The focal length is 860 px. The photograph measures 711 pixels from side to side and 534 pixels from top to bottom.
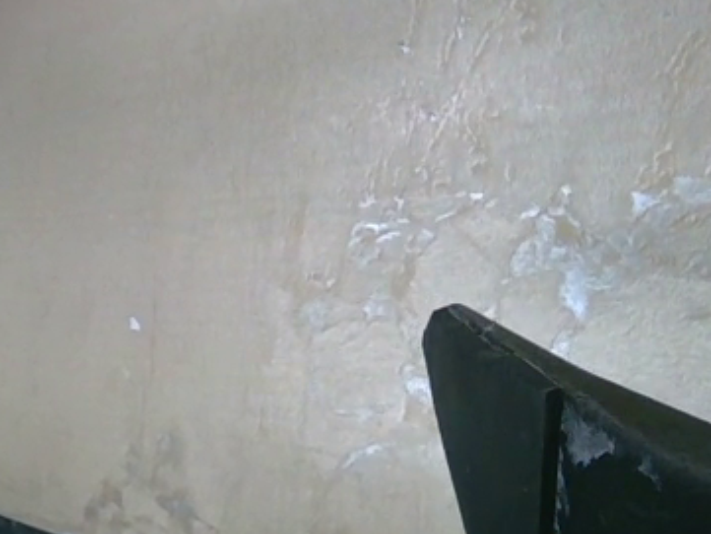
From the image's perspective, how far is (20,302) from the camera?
0.345 meters

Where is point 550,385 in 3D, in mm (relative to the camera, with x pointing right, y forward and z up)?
(23, 110, -14)

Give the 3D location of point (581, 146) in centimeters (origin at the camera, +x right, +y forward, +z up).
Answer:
(5.1, 21.2, 2.8)

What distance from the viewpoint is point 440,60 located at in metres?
0.227

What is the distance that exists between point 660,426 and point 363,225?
0.153 metres

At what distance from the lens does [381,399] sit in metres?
0.255

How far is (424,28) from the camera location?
22.8 cm

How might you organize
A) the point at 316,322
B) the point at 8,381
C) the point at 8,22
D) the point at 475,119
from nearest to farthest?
1. the point at 475,119
2. the point at 316,322
3. the point at 8,22
4. the point at 8,381

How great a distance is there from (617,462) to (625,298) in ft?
0.413

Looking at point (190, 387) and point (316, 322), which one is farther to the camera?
point (190, 387)

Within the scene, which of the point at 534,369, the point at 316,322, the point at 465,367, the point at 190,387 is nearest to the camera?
the point at 534,369

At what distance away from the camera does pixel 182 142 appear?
280mm

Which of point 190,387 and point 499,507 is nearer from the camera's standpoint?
point 499,507

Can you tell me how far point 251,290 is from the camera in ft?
0.902

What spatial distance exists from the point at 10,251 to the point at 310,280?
6.10 inches

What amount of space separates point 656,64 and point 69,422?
0.832 feet

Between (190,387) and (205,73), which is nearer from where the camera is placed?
(205,73)

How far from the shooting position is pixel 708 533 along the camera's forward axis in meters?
0.079

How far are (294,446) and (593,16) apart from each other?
0.501ft

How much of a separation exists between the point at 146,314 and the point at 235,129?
0.080 m

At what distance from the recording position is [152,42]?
0.280 m

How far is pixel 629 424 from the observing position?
9.9 cm

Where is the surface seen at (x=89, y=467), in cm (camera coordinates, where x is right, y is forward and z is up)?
(-10.8, 33.7, -8.2)
